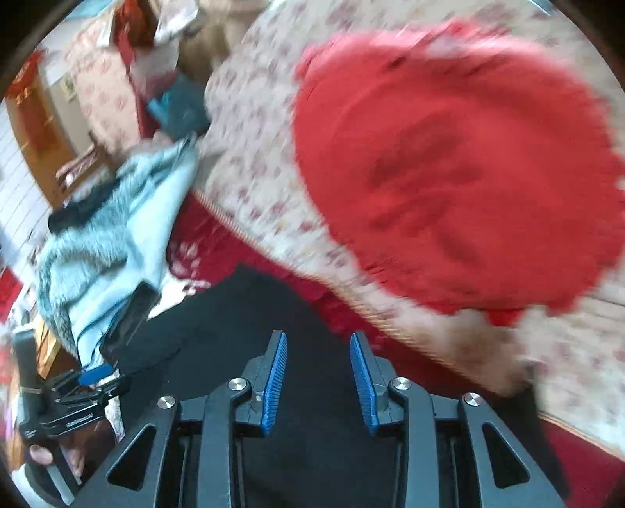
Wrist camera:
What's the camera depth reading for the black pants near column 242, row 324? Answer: About 9.0in from the camera.
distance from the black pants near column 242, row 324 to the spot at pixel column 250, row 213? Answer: Around 11.3in, point to point.
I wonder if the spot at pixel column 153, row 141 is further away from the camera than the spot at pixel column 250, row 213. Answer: Yes.
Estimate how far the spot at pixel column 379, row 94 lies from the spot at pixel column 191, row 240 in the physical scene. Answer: Around 14.9in.
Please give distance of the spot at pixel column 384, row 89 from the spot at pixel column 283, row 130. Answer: I get 11.5in.
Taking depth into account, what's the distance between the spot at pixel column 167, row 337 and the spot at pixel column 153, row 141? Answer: It comes to 35.2in.
